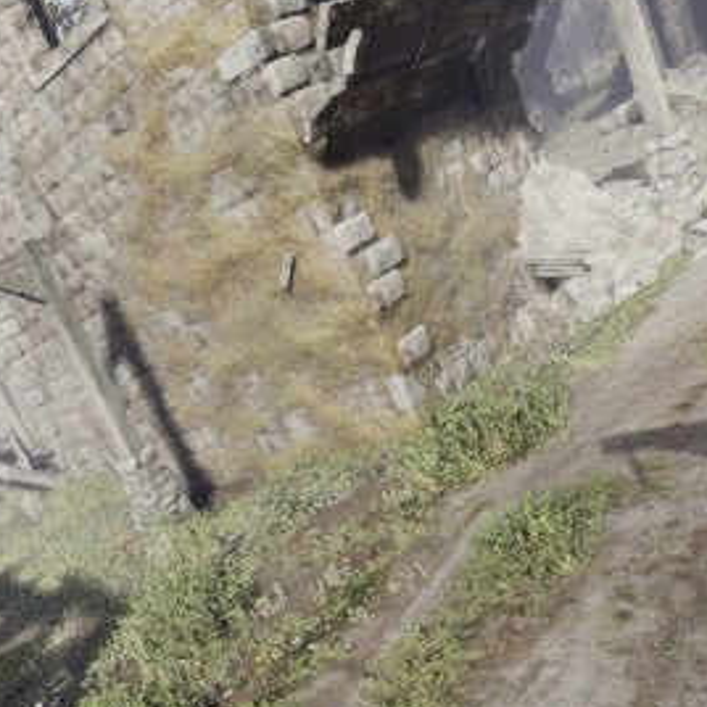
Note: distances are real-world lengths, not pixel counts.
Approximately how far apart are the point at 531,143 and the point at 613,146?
412 inches

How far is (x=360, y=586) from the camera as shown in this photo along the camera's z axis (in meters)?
8.52

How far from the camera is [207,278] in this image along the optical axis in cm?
1289

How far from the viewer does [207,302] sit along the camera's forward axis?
42.9 ft

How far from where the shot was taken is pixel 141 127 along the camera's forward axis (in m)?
12.5

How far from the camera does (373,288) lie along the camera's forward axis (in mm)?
11644

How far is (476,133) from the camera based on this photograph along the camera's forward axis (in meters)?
14.5

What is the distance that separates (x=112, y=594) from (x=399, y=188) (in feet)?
24.6

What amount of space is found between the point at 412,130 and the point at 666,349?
4.88 meters

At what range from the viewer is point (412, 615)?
24.1 feet

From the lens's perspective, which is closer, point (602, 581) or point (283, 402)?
point (602, 581)

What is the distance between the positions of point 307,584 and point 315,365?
3.91 metres

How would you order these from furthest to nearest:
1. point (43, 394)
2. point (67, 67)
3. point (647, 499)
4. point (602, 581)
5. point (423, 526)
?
point (43, 394) > point (67, 67) > point (423, 526) > point (647, 499) > point (602, 581)

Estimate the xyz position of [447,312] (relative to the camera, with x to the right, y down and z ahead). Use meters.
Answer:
(1.25, -0.48, 12.88)

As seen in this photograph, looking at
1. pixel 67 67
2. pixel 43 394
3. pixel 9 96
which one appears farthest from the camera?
pixel 43 394

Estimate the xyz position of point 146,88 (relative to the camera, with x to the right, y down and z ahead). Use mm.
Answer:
(-2925, -3545, 12133)

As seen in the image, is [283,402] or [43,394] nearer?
[283,402]

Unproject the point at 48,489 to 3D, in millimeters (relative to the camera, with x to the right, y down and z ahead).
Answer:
(-9392, 4140, 24588)

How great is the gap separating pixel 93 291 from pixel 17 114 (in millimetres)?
2972

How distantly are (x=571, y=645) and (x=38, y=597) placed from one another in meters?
11.3

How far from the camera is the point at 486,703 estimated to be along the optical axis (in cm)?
585

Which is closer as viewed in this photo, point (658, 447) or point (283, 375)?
point (658, 447)

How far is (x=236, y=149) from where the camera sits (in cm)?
1172
